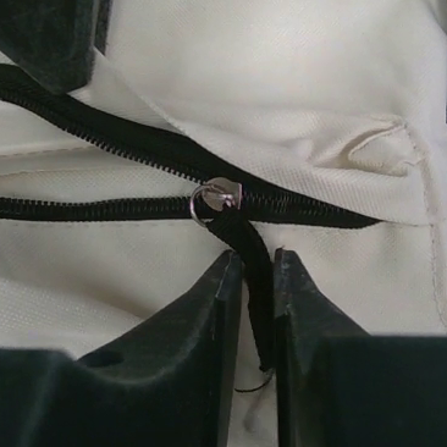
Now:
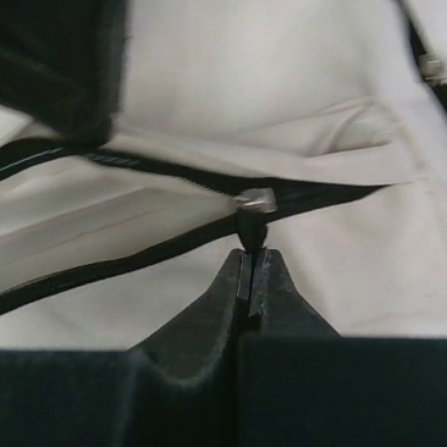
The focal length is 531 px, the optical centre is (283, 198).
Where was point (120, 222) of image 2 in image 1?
[41, 185]
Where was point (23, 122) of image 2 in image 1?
out of view
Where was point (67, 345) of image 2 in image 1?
out of view
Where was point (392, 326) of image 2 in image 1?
hidden
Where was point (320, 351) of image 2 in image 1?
on the gripper
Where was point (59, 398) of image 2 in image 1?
on the gripper
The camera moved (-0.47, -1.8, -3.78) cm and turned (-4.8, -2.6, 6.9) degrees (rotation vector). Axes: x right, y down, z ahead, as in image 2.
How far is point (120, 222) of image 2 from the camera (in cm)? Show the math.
Match in image 1: (41, 185)
Lens distortion: small
Without the rotation = (41, 185) rotated by (4.8, 2.6, -6.9) degrees = (66, 168)
Disparity in x = 66 - 120 = -54 px
Pixels from centre = 66 - 283 = -217 px
Depth = (focal length * move right - pixels from centre * move ahead) / disparity = (531 * (-0.47) - (-217) * (-3.78)) / (-54) = (-249.57 - 820.26) / (-54) = -1069.83 / (-54) = 19.8 cm
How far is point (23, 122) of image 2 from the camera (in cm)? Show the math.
Match in image 1: out of view, so can't triangulate
Estimated depth: about 18.3 cm
